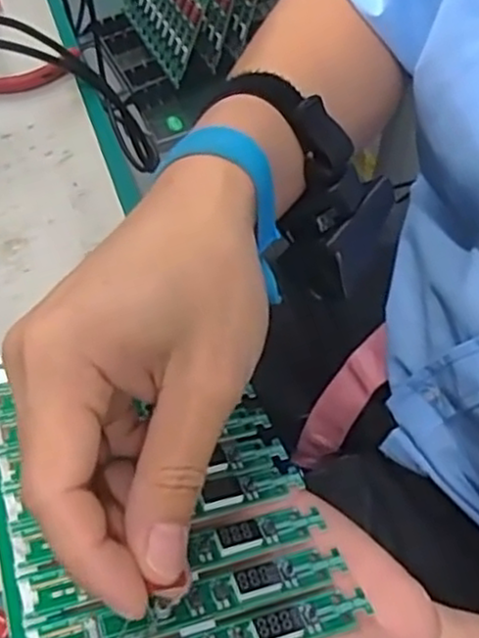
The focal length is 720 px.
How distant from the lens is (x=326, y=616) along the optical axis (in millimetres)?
256

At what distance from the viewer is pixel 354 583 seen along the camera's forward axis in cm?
27.0

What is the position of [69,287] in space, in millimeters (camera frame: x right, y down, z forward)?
(-54, -10, 223)

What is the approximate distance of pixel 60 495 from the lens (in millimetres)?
205

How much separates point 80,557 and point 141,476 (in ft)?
0.101

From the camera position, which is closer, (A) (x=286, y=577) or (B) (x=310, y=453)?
(A) (x=286, y=577)

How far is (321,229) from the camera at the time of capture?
12.43 inches

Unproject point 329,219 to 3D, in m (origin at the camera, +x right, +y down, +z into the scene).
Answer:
(0.039, -0.044, 0.315)

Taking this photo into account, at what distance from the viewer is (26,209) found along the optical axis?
1.262 ft

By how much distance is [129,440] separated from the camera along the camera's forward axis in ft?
0.876

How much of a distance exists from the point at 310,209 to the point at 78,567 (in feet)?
0.576

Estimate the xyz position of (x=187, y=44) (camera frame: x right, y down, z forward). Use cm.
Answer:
(-5.4, -28.8, 72.4)

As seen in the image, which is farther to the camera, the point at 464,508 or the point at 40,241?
the point at 464,508

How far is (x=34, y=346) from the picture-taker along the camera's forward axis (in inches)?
8.31

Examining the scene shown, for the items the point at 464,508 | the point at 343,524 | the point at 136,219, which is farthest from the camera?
the point at 464,508

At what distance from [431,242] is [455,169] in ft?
0.260

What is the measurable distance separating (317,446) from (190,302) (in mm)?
397

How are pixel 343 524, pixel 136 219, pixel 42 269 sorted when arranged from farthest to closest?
pixel 42 269 → pixel 343 524 → pixel 136 219

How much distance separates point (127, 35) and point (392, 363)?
541 mm

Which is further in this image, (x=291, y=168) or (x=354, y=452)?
(x=354, y=452)

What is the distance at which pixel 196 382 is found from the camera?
228 millimetres

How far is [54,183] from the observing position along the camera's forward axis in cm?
39.2
